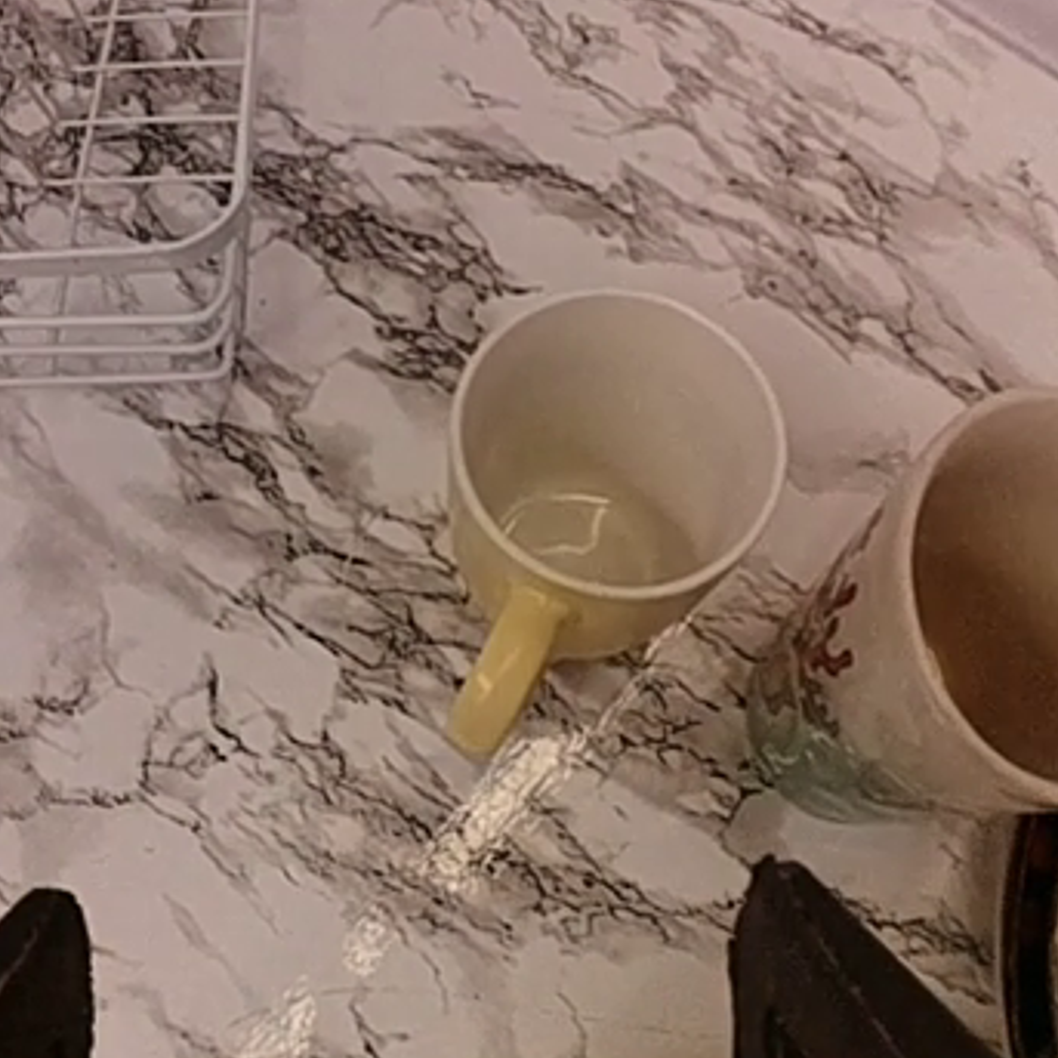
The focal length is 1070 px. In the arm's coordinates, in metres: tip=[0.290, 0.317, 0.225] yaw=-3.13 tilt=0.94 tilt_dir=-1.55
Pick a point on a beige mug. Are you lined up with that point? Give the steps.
Beige mug: at (1022, 643)
Going straight down, the gripper lands at: (403, 932)
Gap right in the image ≈ 0.173 m
Gap up in the image ≈ 0.063 m
Image right, in the arm's axes = (cos(yaw), sin(yaw)) = (cos(-3.13), sin(-3.13)) = (-1.000, -0.012)
Image up, in the arm's axes = (-sin(yaw), cos(yaw)) = (0.012, -1.000)
Move = gap right * image right + gap up * image up = 0.173 * (-1.000, -0.012) + 0.063 * (0.012, -1.000) = (-0.172, -0.065) m
New position = tip + move = (0.290, 0.317) + (-0.172, -0.065) = (0.118, 0.252) m
Distance to move = sqrt((-0.172)^2 + (-0.065)^2) = 0.184 m
Lined up (within 0.02 m)? 0.184 >= 0.02, so no
